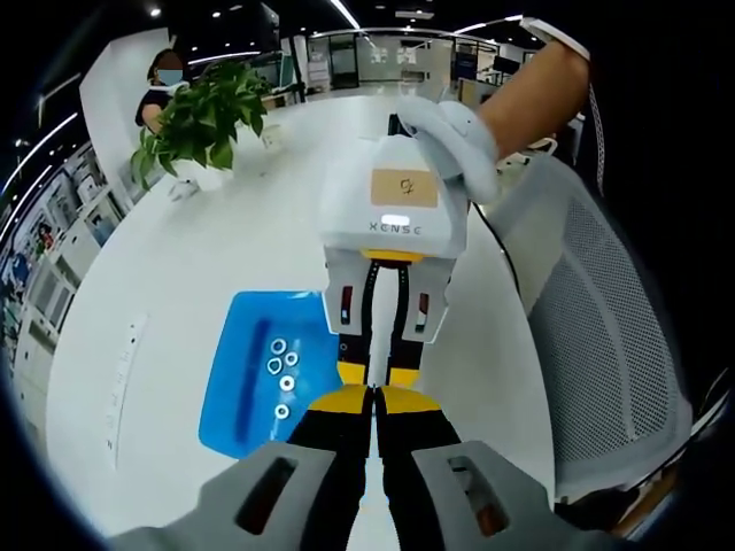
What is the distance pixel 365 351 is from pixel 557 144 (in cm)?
223.2

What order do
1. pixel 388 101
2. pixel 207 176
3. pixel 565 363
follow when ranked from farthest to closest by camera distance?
pixel 388 101, pixel 207 176, pixel 565 363

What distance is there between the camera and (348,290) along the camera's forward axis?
6.36 inches

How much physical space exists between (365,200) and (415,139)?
0.04 meters

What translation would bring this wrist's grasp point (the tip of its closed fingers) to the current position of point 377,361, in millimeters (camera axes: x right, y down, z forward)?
(2, 28, 123)

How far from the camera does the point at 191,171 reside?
1.555 ft

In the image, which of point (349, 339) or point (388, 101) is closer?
point (349, 339)

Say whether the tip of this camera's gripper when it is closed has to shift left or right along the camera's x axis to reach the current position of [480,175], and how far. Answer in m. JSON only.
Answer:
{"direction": "right", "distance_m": 0.041}

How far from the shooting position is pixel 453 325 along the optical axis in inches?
10.18

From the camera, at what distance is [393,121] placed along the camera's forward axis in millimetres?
118

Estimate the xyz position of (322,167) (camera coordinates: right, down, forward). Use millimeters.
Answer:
(-119, -259, 527)

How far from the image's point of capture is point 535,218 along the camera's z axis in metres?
0.30

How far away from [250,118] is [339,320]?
20.68 inches

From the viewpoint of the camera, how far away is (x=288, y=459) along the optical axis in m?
0.05

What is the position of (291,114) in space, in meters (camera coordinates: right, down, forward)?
(-0.439, -0.878, 1.048)

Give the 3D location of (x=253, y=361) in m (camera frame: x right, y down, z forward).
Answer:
(-0.132, 0.094, 0.234)

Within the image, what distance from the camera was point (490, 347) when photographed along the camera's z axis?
0.24 m

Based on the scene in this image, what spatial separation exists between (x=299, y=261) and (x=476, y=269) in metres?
0.25

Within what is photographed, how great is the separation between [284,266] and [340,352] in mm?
203

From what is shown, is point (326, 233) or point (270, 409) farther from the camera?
point (270, 409)

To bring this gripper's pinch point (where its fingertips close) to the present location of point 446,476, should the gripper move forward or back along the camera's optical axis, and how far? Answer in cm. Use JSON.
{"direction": "back", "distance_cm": 7.4}

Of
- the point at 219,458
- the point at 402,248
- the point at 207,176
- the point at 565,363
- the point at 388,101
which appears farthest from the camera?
the point at 388,101

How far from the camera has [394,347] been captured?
0.16m

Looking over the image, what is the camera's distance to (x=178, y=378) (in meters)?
0.22

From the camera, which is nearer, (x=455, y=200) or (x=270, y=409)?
(x=455, y=200)

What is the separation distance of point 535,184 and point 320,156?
0.51 metres

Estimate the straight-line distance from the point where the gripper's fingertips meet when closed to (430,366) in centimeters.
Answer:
13.2
